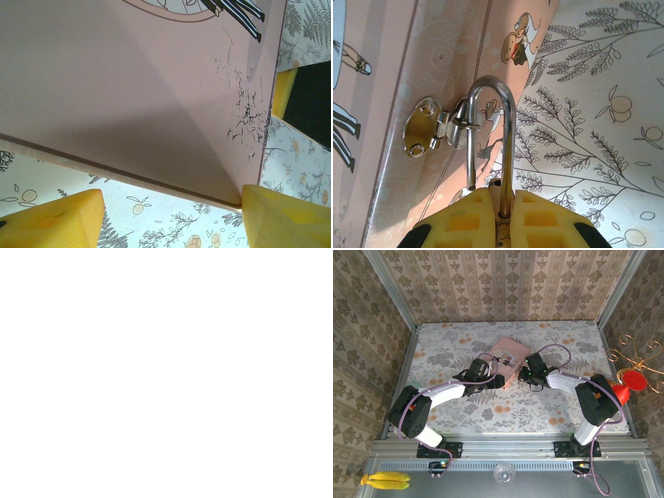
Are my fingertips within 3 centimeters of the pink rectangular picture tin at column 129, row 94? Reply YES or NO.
NO.
